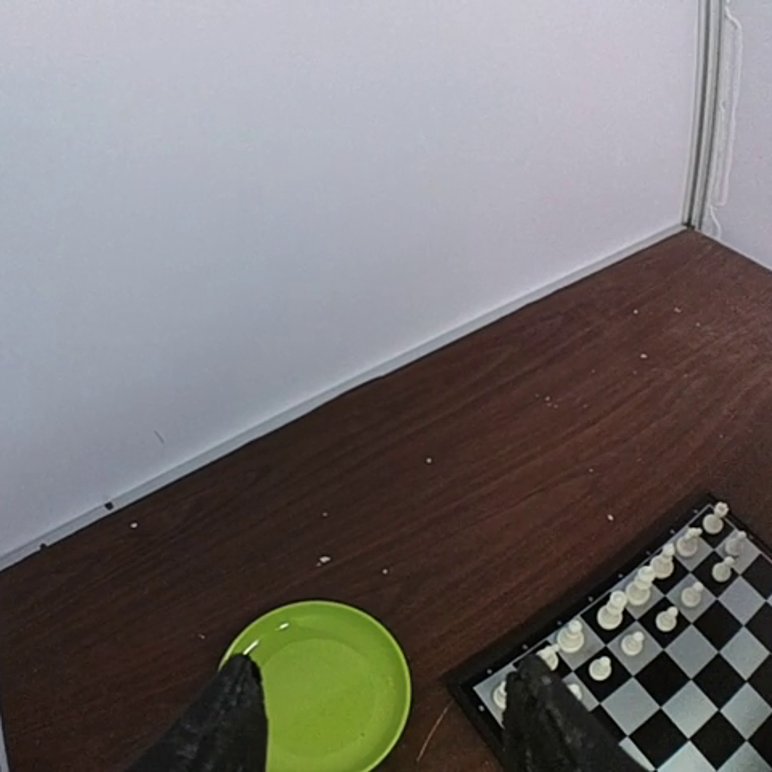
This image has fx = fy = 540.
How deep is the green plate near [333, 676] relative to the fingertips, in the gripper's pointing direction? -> 191 mm
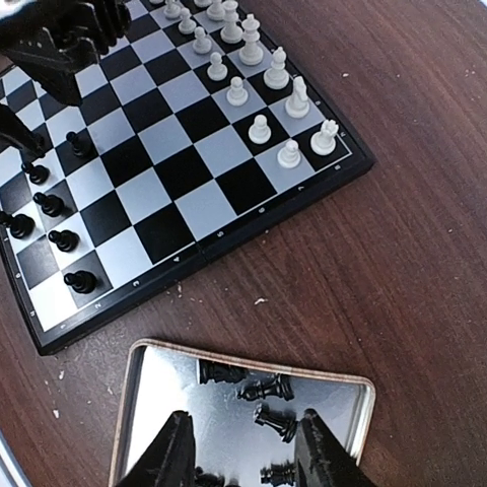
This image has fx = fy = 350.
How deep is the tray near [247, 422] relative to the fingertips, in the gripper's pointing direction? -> 83 mm
